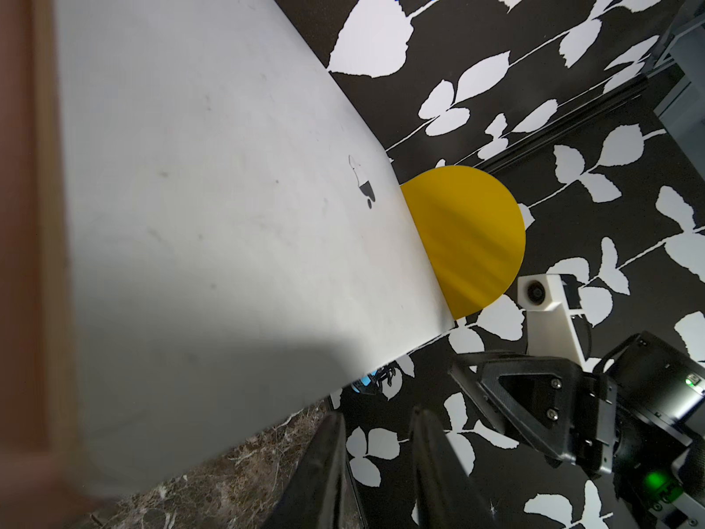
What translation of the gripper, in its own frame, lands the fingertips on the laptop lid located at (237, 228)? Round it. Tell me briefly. 3 centimetres to the left, 6 centimetres up and 1 centimetre forward, gripper frame.
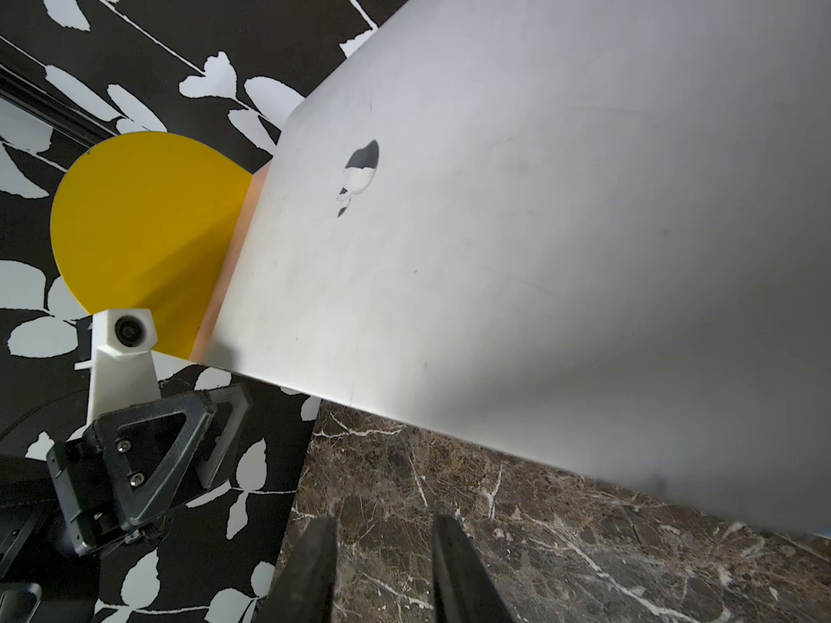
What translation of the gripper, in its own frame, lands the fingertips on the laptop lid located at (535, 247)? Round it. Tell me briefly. 4 centimetres to the right, 6 centimetres up and 4 centimetres forward, gripper frame.
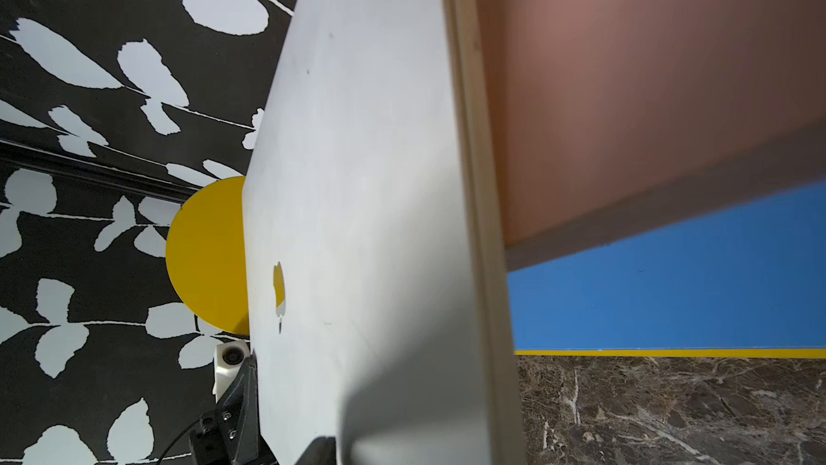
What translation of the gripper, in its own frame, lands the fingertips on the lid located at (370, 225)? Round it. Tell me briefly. 1 centimetre to the left, 6 centimetres up and 1 centimetre forward, gripper frame.
